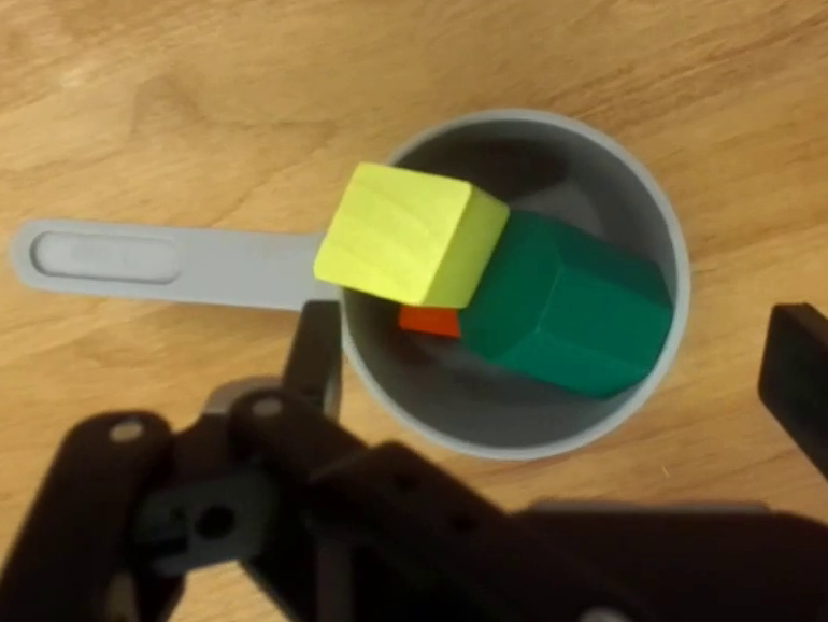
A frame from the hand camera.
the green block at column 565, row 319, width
0.046 m wide.
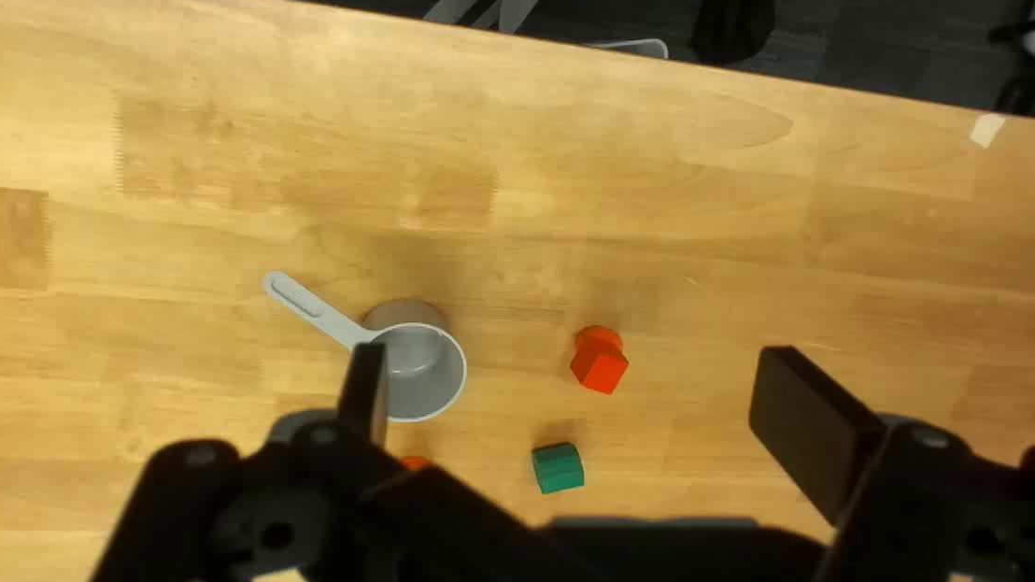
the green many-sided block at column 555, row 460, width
0.041 m wide.
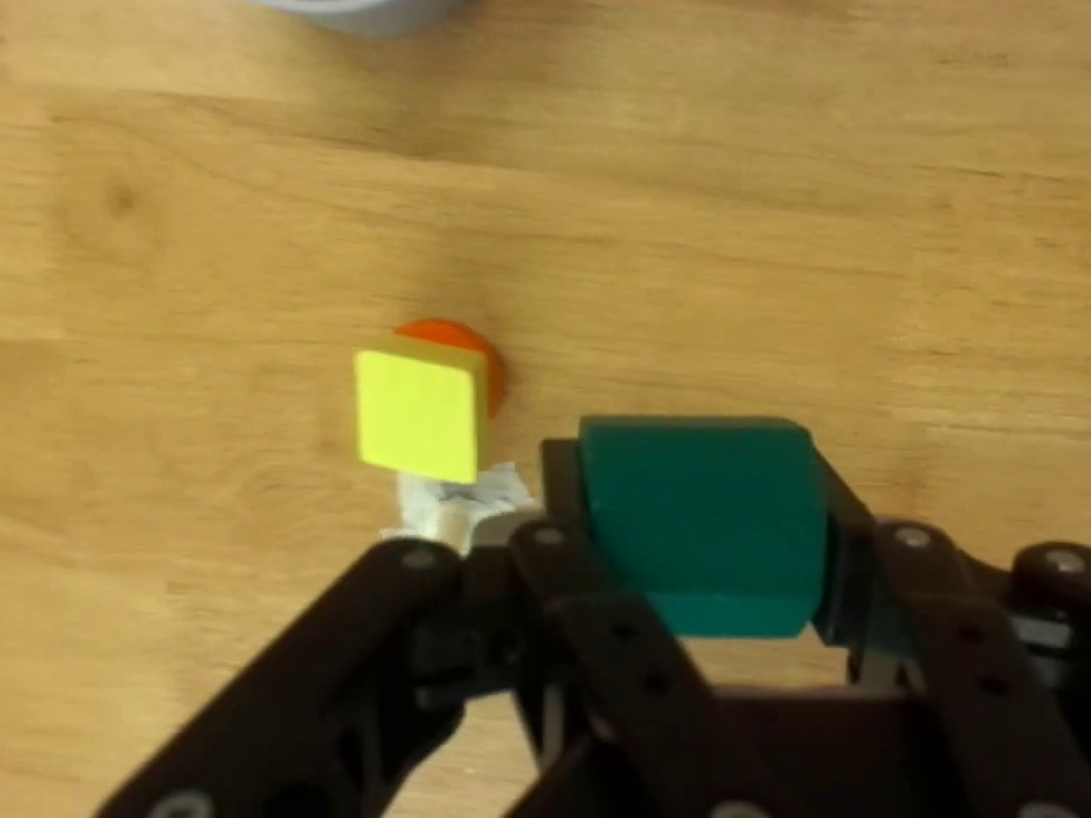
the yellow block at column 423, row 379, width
0.032 m wide.
